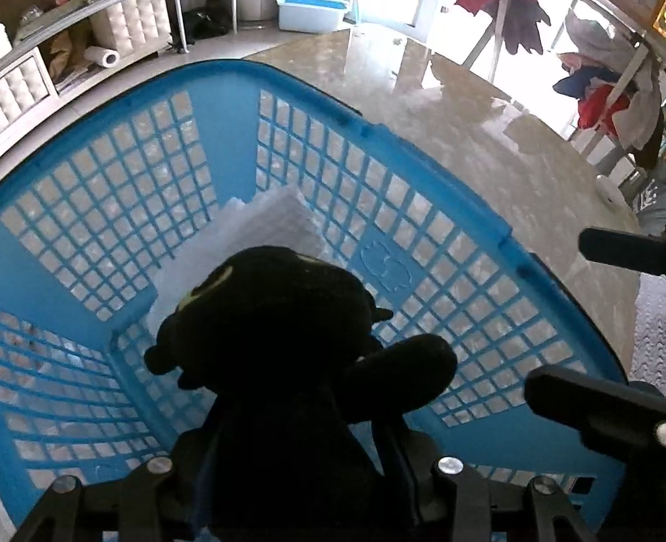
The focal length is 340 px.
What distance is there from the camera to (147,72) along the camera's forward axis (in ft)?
3.496

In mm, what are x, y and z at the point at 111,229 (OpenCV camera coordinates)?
(-116, -26, 149)

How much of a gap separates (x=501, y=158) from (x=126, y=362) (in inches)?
16.47

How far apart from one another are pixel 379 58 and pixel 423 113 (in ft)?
0.501

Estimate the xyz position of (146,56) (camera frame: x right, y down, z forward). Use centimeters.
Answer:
(-82.1, -104.5, 114.5)

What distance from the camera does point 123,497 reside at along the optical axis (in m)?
0.049

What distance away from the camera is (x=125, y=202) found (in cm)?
15.0

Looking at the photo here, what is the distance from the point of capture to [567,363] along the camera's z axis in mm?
98

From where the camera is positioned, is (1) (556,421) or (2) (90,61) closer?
(1) (556,421)

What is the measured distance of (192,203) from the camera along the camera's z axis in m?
0.186

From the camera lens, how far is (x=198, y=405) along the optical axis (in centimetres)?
17.1

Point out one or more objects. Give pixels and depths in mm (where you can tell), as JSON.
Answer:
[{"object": "pale marbled floor", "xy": [434, 110], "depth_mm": 369}, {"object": "blue plastic basket", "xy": [107, 208]}, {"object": "black plush toy", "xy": [292, 384], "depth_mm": 87}, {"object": "white sheet", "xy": [265, 225], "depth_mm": 159}]

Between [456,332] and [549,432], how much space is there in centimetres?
6.3

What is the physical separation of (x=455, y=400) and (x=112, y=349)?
20.8 centimetres

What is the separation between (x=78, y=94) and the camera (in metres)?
0.928

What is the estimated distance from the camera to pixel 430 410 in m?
0.179

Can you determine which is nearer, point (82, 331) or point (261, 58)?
point (82, 331)
